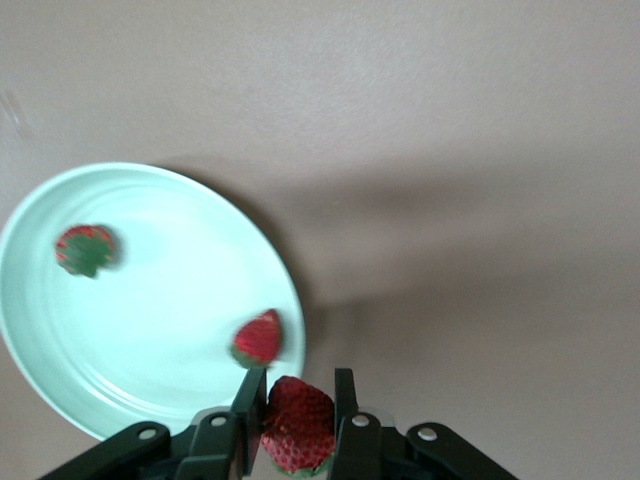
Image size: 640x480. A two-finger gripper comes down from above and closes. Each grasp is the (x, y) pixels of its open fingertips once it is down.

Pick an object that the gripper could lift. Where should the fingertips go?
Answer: [[54, 259], [147, 256]]

